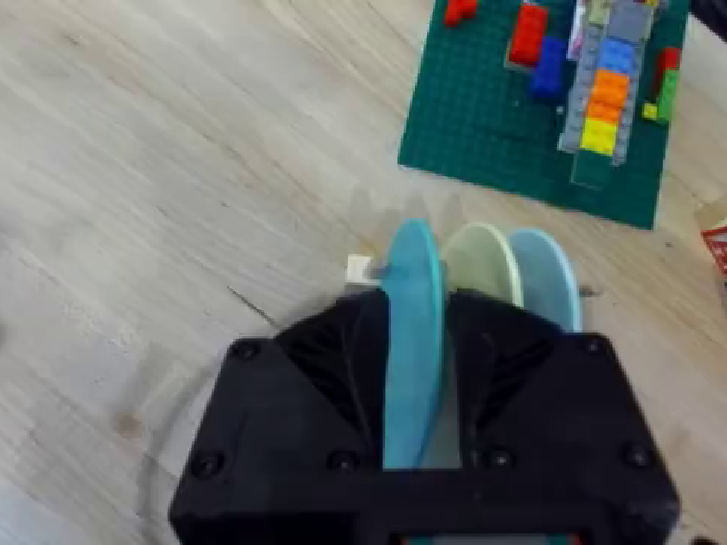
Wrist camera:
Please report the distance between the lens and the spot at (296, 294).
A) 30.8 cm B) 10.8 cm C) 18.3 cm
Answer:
A) 30.8 cm
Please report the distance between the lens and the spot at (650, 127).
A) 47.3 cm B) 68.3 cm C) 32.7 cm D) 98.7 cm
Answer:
C) 32.7 cm
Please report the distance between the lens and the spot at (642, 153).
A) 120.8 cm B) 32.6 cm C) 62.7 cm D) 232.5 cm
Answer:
B) 32.6 cm
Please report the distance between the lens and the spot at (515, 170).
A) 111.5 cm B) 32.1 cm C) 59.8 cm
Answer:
B) 32.1 cm
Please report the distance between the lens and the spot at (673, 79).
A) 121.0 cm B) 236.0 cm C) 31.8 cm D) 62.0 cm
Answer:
C) 31.8 cm
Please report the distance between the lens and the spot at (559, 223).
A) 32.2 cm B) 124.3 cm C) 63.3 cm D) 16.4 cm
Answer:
A) 32.2 cm
